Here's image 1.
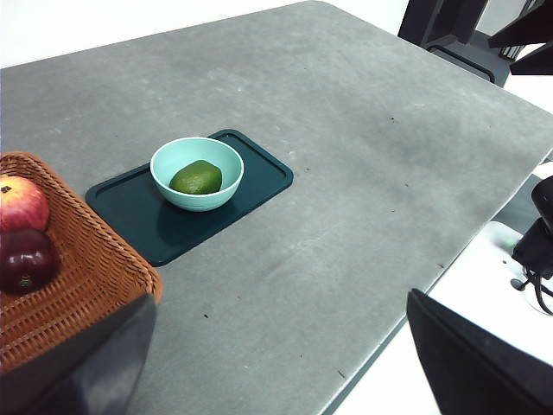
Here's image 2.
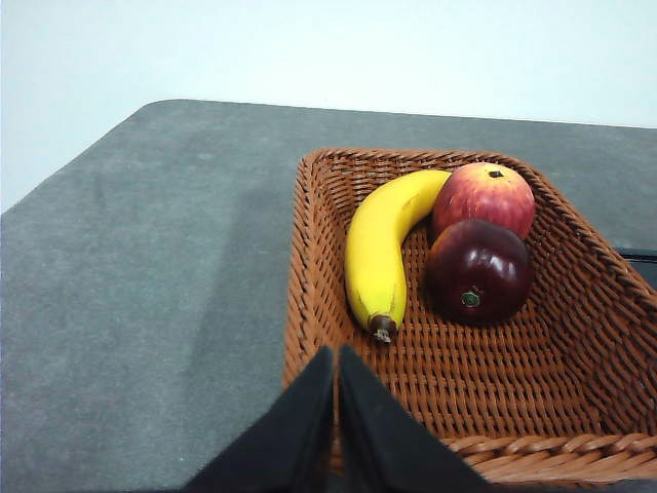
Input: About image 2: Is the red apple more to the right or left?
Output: right
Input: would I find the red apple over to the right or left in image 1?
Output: left
